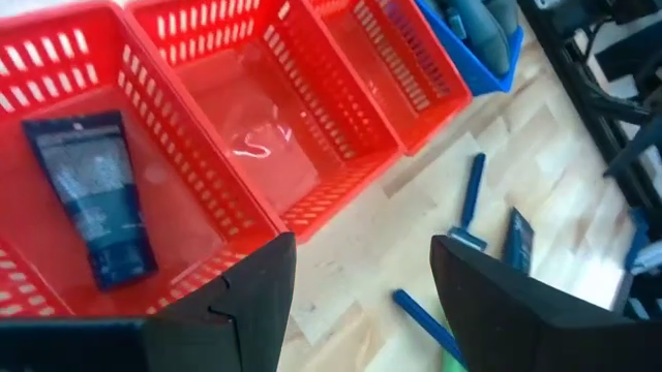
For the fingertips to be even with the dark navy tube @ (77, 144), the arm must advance 9.2 cm.
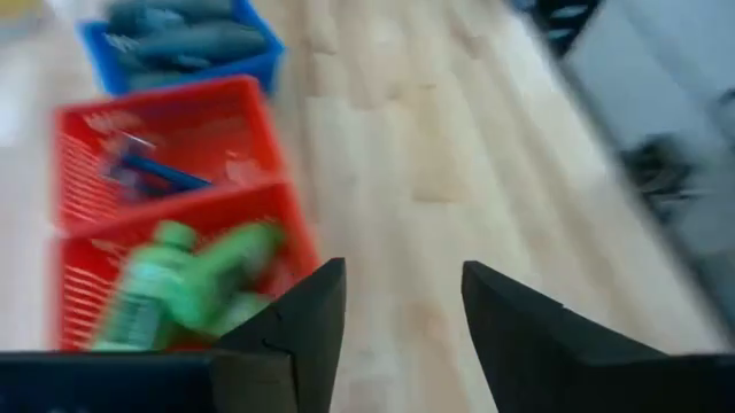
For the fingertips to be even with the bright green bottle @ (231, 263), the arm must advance 13.5 cm.
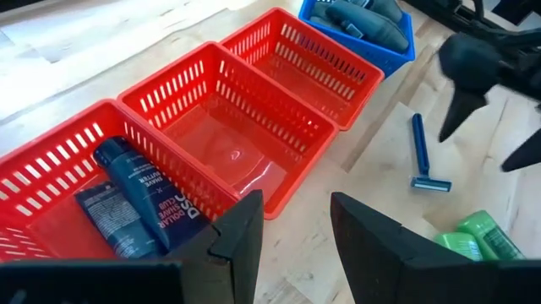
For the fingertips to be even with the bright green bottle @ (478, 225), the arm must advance 14.4 cm.
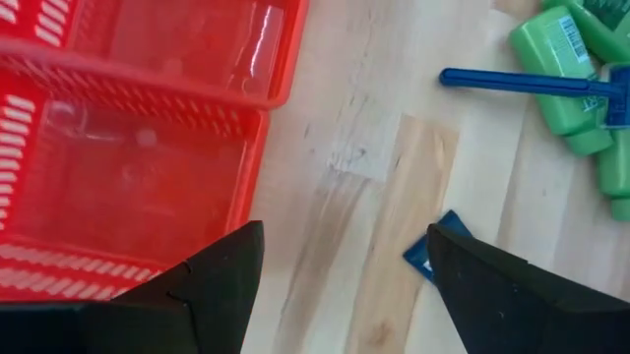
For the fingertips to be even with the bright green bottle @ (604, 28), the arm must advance 14.3 cm.
